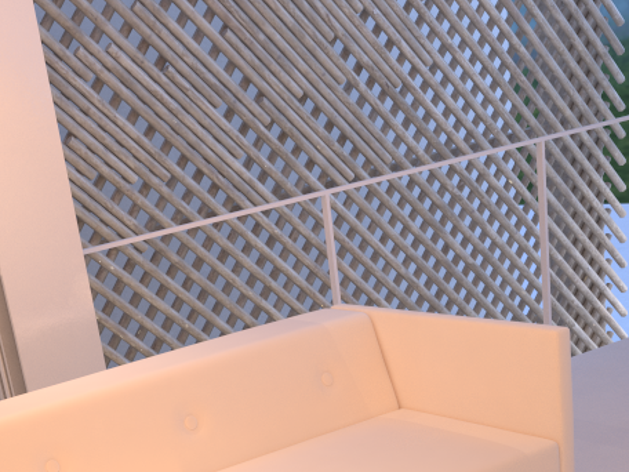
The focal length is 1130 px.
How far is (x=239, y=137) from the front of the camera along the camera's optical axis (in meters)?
4.17

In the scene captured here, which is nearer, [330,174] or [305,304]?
[330,174]

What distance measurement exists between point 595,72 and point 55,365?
3942 millimetres

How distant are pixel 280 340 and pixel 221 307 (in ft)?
8.07

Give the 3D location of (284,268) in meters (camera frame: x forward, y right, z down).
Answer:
(4.31, -0.11, 0.12)

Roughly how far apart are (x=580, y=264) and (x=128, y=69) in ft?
8.03

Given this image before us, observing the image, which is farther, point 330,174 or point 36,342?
point 330,174

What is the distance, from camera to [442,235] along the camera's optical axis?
15.9ft

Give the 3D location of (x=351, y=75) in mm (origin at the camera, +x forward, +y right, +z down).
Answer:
(4506, 116, -534)

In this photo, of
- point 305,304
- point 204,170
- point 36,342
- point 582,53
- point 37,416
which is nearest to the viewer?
point 37,416

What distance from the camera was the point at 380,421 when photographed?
5.69ft

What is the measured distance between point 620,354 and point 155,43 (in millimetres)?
1924

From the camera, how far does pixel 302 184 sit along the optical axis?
4438 mm

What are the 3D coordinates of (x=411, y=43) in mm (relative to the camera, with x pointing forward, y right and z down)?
(4708, 340, -658)

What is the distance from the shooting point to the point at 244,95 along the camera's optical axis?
4.18 meters

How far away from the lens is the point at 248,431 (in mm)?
1671

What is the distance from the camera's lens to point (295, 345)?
1755mm

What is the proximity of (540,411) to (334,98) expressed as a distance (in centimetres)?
297

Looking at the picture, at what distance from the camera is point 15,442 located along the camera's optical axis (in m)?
1.49

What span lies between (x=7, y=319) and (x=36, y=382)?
13 cm

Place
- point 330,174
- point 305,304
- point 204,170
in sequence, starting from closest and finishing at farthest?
point 204,170 → point 330,174 → point 305,304

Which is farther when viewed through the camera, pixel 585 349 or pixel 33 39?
pixel 585 349

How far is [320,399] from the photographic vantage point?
1.75m
